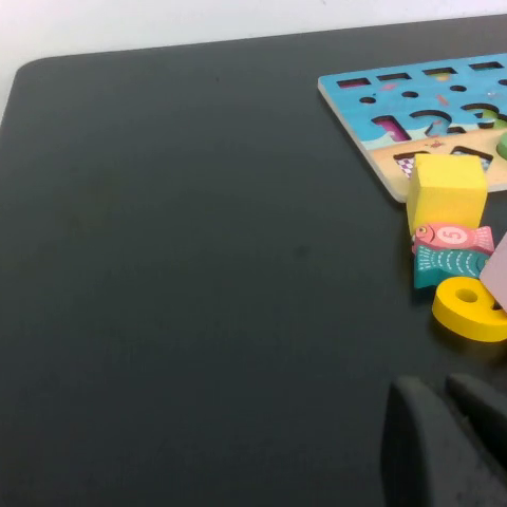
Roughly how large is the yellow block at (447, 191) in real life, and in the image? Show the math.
True size ≈ 4.0 cm
Opposite edges: (447, 155), (447, 222)
Apparent size = 222 - 155 = 67 px
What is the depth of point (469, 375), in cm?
28.1
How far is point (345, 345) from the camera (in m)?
0.297
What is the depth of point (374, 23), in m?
0.626
